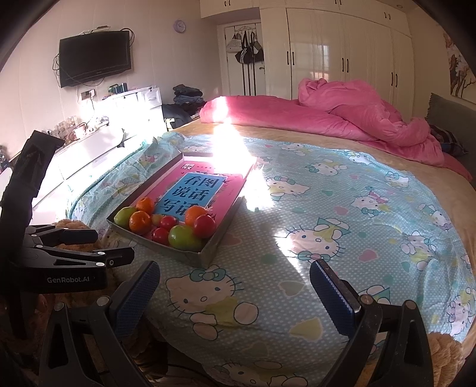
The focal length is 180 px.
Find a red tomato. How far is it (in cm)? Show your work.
Location: (204, 225)
Edge pixels: (204, 214), (204, 238)
Apparent size = 238 - 214 = 24 px
Physical size ≈ 3.2 cm
Distance from the camera = focal length · physical size / apparent size = 180 · 3.2 / 24 = 24.0 cm
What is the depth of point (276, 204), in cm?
34.6
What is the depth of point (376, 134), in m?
0.543
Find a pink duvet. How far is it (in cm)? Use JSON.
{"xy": [349, 110], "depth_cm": 64.2}
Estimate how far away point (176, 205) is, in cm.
35.2
